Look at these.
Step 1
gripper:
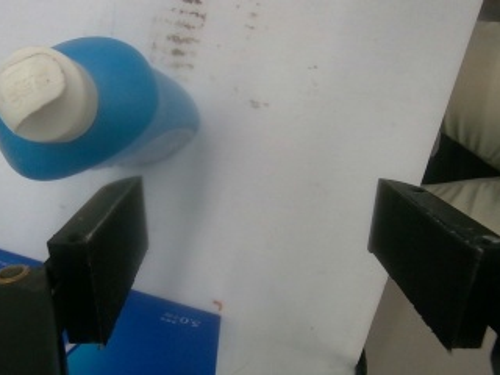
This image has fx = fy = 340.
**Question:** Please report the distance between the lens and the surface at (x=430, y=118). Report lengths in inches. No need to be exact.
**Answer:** About 12 inches.

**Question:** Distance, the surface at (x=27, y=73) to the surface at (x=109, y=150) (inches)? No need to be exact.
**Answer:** About 2 inches.

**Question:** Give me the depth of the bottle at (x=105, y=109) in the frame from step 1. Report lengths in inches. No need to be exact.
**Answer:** About 5 inches.

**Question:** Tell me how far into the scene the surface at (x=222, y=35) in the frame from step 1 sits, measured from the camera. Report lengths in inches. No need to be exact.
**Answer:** About 11 inches.

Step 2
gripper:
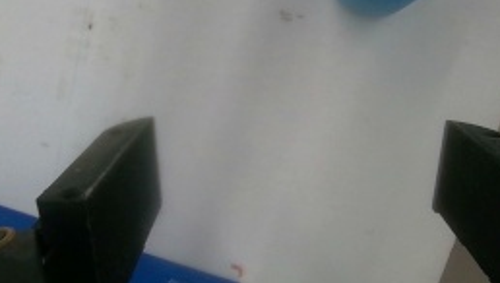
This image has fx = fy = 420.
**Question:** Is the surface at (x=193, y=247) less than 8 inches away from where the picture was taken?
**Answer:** Nope.

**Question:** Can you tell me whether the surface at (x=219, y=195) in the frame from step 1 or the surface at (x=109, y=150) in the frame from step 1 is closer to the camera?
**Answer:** The surface at (x=109, y=150) in the frame from step 1.

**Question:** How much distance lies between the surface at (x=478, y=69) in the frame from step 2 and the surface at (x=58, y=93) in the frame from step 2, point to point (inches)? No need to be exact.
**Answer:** About 12 inches.

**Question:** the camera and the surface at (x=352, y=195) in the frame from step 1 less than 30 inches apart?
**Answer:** Yep.

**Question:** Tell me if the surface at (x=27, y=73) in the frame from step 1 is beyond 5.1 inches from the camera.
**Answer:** Nope.

